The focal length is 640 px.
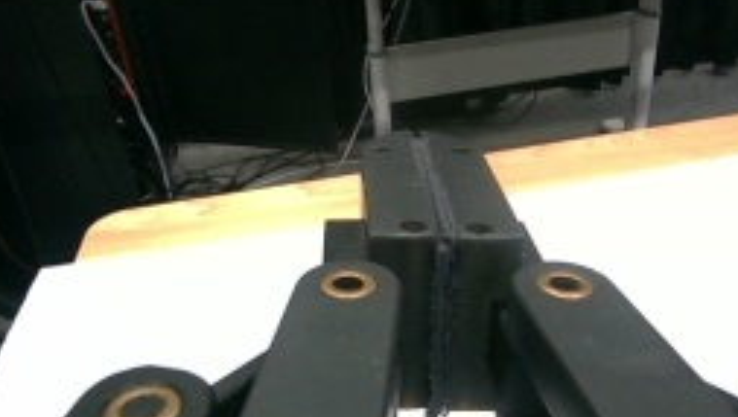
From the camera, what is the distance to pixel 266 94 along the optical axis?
190.4 centimetres

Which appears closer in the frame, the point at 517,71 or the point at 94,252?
the point at 94,252

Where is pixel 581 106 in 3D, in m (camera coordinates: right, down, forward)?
(0.723, -0.346, 2.152)

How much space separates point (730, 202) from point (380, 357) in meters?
0.351

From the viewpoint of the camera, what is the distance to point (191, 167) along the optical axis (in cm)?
205.5

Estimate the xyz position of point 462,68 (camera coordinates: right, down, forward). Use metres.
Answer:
(0.265, -0.397, 1.804)

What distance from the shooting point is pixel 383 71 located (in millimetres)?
1678

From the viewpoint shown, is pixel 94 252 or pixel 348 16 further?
pixel 348 16

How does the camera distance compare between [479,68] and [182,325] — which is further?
[479,68]

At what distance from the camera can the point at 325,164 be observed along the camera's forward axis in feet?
6.549

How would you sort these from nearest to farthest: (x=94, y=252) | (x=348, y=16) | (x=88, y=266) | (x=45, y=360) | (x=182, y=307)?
1. (x=45, y=360)
2. (x=182, y=307)
3. (x=88, y=266)
4. (x=94, y=252)
5. (x=348, y=16)

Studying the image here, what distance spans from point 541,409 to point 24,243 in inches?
55.15

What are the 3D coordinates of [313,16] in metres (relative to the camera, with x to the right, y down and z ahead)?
(-0.154, -0.537, 1.776)

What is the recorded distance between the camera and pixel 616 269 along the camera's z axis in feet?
1.008

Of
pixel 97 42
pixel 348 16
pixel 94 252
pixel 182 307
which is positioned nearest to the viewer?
pixel 182 307

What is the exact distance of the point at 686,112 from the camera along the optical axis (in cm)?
205.4

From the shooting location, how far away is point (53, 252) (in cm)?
132.0

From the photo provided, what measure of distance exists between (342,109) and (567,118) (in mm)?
735

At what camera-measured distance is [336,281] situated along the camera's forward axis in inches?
3.11

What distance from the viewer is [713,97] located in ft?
6.972

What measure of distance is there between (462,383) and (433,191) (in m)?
0.029

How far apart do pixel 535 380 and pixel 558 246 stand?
0.890 feet

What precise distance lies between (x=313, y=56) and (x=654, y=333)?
183.2 centimetres
